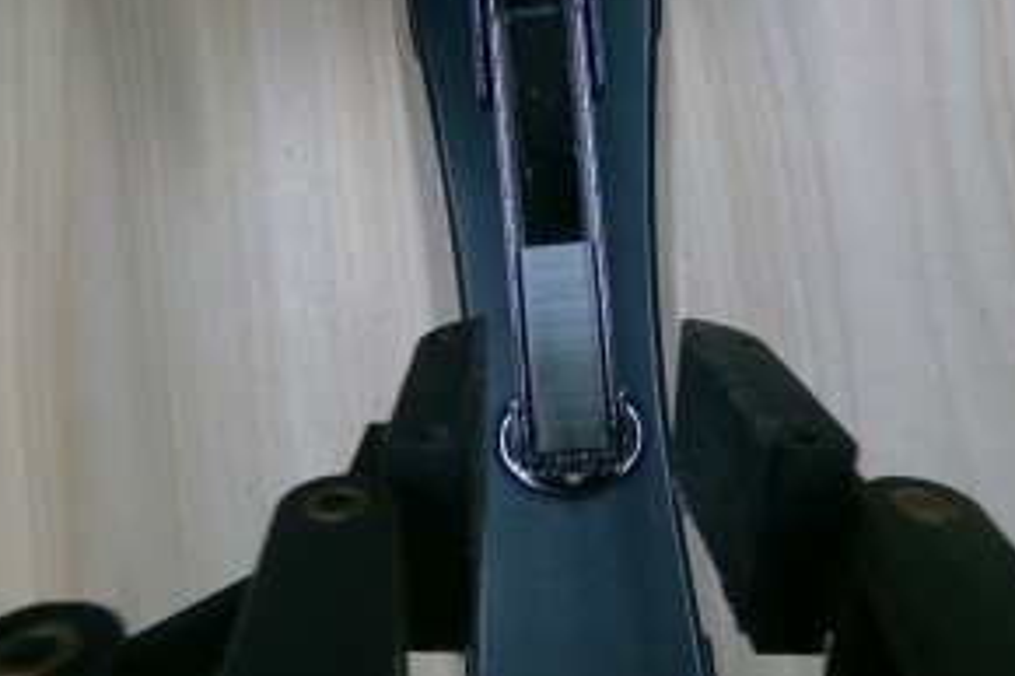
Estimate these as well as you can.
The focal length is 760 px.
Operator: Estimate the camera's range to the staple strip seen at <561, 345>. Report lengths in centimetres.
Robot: 12.5 cm
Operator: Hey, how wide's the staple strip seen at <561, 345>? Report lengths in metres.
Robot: 0.011 m
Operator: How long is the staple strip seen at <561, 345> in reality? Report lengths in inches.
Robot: 1.3 in
